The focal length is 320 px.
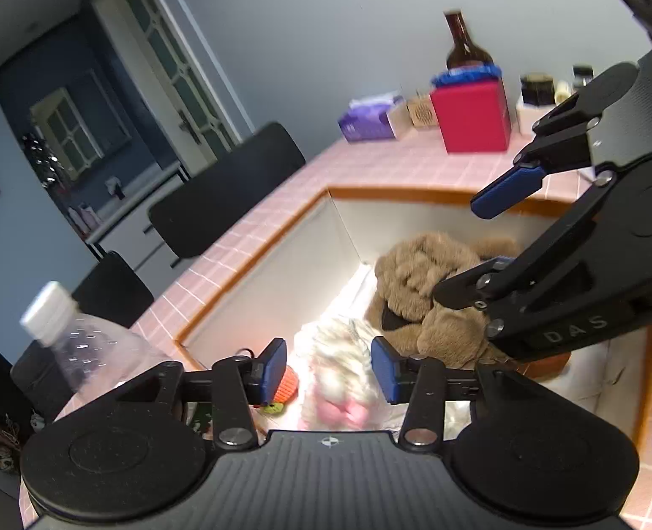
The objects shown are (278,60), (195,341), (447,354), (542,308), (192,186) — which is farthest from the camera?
(278,60)

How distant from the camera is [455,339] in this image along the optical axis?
6.41 inches

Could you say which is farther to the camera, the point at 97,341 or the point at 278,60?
the point at 278,60

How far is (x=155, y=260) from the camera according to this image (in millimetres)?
1812

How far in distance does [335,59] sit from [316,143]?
1.093ft

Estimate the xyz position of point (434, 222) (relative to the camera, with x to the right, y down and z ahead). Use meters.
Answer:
(0.094, -0.037, 0.264)

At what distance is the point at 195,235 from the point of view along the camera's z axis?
0.694 metres

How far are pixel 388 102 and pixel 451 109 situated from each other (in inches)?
9.49

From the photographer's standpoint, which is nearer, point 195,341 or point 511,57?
point 195,341

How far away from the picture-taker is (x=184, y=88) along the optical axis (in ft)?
4.634

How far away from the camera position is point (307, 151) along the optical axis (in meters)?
1.065

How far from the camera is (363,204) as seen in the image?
12.09 inches

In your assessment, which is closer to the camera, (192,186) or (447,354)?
(447,354)

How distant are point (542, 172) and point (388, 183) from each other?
404 millimetres

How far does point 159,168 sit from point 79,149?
0.698 meters

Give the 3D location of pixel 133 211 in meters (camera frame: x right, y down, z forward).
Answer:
(-1.172, -0.330, 1.663)

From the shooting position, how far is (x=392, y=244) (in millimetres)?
321

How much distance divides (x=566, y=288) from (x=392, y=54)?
72.8cm

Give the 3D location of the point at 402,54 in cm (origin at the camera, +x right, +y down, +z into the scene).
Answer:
(17.0, -47.7, 58.9)

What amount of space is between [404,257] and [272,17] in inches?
34.08

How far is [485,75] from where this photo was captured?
0.407 metres

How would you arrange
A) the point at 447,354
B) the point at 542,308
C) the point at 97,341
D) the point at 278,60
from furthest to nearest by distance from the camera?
the point at 278,60, the point at 447,354, the point at 97,341, the point at 542,308

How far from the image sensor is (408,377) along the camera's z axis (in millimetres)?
101
